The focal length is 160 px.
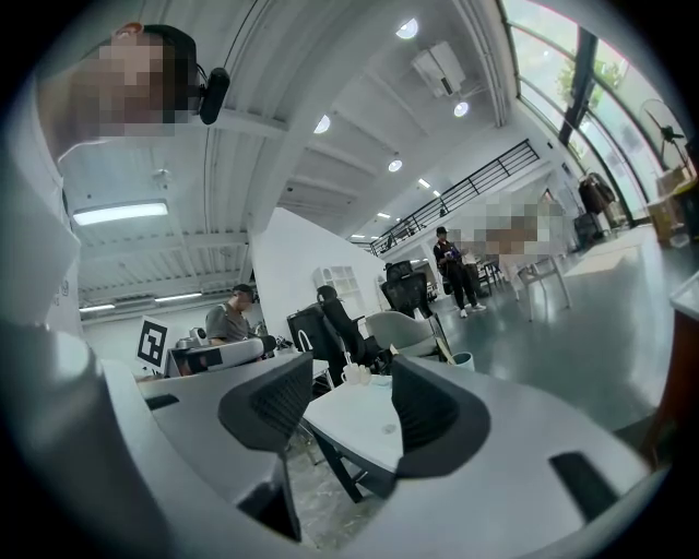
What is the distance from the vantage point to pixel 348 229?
826.9cm

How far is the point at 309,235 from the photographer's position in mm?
3803

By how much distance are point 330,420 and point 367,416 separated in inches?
5.69

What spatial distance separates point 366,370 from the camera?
29.77 inches

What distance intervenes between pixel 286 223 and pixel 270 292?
206.1 centimetres

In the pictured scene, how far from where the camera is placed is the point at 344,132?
4327 millimetres

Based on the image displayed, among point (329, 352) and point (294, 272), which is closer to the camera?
point (329, 352)

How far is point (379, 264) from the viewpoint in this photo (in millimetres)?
5035

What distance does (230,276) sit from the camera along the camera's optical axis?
3.538 meters

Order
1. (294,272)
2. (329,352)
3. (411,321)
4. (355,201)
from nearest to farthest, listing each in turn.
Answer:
(411,321) → (329,352) → (294,272) → (355,201)

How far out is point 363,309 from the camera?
3780mm

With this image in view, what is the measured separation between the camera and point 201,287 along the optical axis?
3195mm

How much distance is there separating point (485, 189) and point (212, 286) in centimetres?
878.1

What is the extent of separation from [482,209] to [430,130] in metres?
3.386

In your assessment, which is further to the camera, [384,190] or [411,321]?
[384,190]

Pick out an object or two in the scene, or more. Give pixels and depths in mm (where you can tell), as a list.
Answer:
- white table (355, 420): 457 mm
- dark cup (461, 361)

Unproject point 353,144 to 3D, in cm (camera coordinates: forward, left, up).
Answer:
(489.0, -6.7, 463.6)

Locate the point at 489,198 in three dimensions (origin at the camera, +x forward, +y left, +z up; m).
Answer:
(3.918, -4.270, 2.421)
